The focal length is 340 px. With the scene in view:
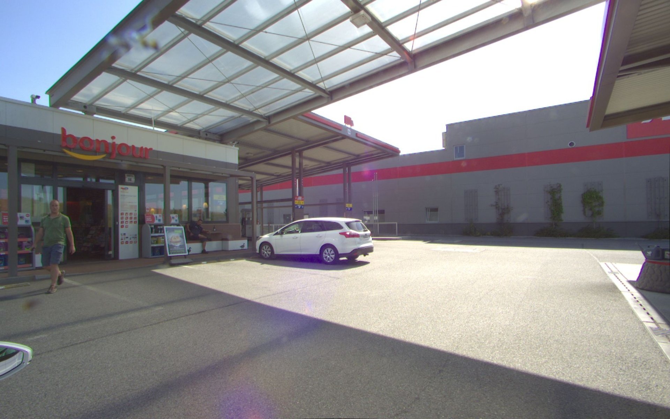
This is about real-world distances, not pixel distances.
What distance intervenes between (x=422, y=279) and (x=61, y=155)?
35.3 ft

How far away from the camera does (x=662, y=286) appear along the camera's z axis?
6876 mm

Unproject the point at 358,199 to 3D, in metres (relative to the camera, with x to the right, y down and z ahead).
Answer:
(2.31, -1.58, 33.99)

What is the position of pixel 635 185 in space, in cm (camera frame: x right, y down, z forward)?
(1949, -187, 2225)

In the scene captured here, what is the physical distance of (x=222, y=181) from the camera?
578 inches

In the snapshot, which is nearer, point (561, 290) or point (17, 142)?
point (561, 290)

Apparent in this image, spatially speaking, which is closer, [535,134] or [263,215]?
[535,134]

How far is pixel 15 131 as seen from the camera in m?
9.17

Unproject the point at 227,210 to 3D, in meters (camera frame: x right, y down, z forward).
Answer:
(-4.66, -0.24, 14.80)

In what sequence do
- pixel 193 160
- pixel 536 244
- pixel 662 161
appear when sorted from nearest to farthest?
1. pixel 193 160
2. pixel 536 244
3. pixel 662 161

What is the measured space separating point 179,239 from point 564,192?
25.3m

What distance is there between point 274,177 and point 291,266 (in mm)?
22337

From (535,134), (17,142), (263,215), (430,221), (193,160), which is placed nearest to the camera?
(17,142)

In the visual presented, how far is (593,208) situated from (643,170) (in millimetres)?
3438

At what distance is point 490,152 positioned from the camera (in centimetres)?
2722

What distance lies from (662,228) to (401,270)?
2170 centimetres

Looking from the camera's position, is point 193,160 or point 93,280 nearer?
point 93,280

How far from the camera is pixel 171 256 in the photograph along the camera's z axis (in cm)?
1067

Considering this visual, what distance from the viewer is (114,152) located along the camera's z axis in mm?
9598

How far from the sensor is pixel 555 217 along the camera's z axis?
2461cm

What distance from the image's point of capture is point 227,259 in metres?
11.7

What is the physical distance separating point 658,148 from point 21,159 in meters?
31.1

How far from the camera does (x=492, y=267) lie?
10755mm
